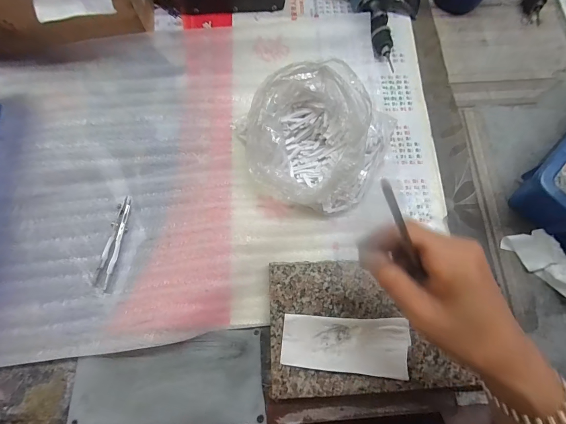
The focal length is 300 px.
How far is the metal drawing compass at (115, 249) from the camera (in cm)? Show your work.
Endpoints: (129, 196), (100, 287)
Actual span ≈ 11.5 cm
Span in the image = √((129 - 100)² + (287 - 196)²) = 96 px
Distance from the camera = focal length · actual span / span in the image = 300 · 11.5 / 96 = 35.9 cm
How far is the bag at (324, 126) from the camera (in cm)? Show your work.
Endpoints: (348, 66), (267, 195)
Actual span ≈ 18.4 cm
Span in the image = √((348 - 267)² + (195 - 66)²) = 152 px
Distance from the camera = focal length · actual span / span in the image = 300 · 18.4 / 152 = 36.3 cm
